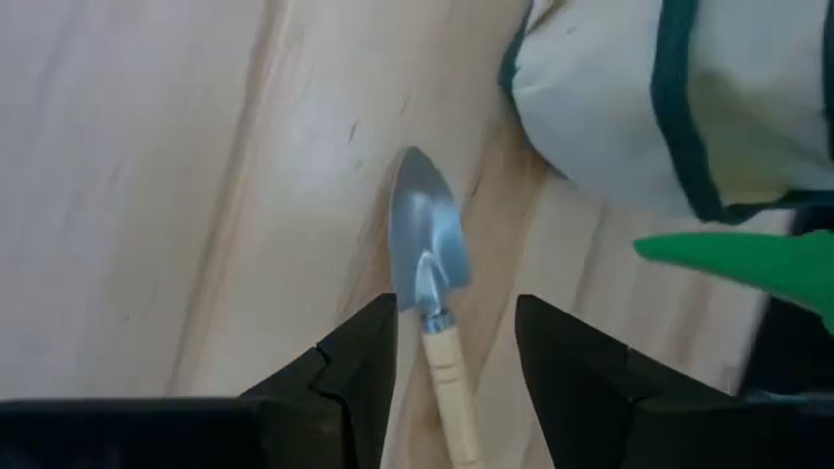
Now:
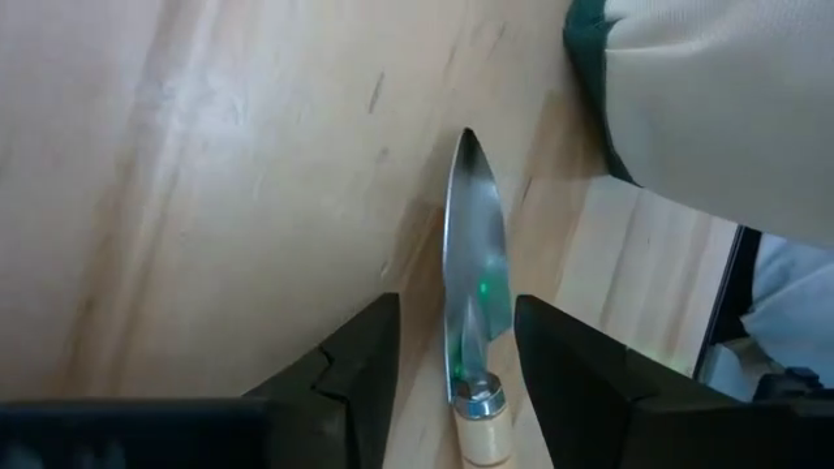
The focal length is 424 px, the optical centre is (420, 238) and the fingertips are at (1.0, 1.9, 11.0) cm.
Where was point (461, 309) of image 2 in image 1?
[414, 261]
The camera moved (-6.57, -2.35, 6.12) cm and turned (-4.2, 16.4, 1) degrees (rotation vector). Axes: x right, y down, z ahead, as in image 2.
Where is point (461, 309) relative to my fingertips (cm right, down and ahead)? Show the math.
Same point in image 1: (414, 261)
Lens distortion: small
Without the rotation = (414, 261) rotated by (4.2, -16.4, -1) degrees = (289, 231)
Disparity in x = 289 - 461 = -172 px
Pixels from centre = 289 - 420 = -131 px
Depth = (focal length * move right - pixels from centre * move ahead) / disparity = (424 * (-6.57) - (-131) * 6.12) / (-172) = (-2785.68 - (-801.72)) / (-172) = -1983.96 / (-172) = 11.5 cm
Right of the camera = (x - centre x) * depth / focal length = (461 - 420) * 11.5 / 424 = 1.1 cm
Down from the camera = (y - centre y) * depth / focal length = (309 - 238) * 11.5 / 424 = 1.9 cm
From the fingertips = (right, down, depth) - fingertips = (1.1, 1.9, 11.5) - (1.0, 1.9, 11.0) = (0.1, 0.0, 0.5) cm
Between the fingers? maybe
